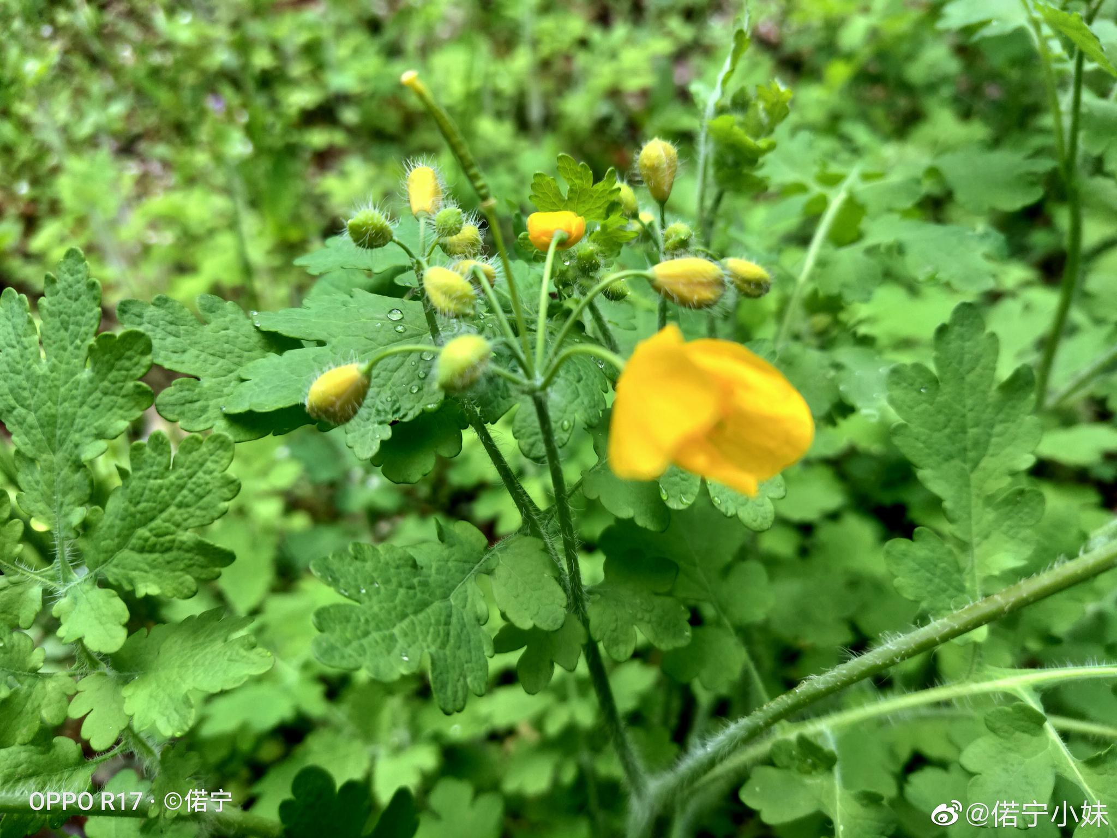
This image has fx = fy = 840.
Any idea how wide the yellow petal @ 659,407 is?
1.1 cm.
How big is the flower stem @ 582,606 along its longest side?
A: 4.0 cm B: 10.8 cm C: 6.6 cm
C
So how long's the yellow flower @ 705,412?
2.2 cm.
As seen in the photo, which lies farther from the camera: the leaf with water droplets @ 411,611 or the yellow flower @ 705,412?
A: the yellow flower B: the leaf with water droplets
B
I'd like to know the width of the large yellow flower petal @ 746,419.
1.6 cm.
